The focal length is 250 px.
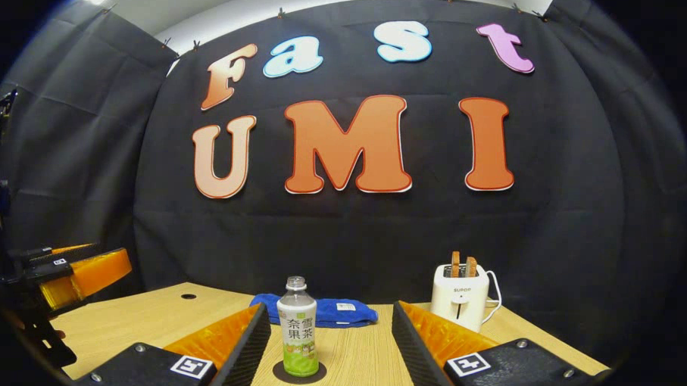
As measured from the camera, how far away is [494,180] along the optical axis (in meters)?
0.498

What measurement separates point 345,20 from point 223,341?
3.334 feet

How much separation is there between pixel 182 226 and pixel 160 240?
13.2cm

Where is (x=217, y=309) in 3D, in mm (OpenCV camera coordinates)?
(-313, 334, 480)

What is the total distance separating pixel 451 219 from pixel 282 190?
42.5 centimetres

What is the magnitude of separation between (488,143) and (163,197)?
1.035m

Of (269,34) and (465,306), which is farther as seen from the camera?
(269,34)

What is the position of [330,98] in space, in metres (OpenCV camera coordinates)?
(-0.032, -0.296, 0.621)

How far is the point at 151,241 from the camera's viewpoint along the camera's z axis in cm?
65.8

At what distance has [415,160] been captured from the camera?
21.55 inches

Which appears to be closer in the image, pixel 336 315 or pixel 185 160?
pixel 336 315

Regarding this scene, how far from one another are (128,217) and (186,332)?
62.2cm

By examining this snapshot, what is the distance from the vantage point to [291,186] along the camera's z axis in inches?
23.69

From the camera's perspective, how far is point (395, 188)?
0.548 m

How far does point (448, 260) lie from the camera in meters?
0.521

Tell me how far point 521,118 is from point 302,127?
0.607 m

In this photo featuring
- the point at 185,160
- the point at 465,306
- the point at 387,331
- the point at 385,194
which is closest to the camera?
the point at 465,306

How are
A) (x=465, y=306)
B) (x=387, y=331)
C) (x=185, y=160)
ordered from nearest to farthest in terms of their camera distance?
1. (x=465, y=306)
2. (x=387, y=331)
3. (x=185, y=160)

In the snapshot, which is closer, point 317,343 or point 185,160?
point 317,343

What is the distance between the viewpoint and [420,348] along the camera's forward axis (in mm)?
83

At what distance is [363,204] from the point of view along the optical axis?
1.856 feet

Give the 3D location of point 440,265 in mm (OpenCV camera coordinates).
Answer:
(236, 195, 526)

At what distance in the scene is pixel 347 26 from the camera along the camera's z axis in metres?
0.672
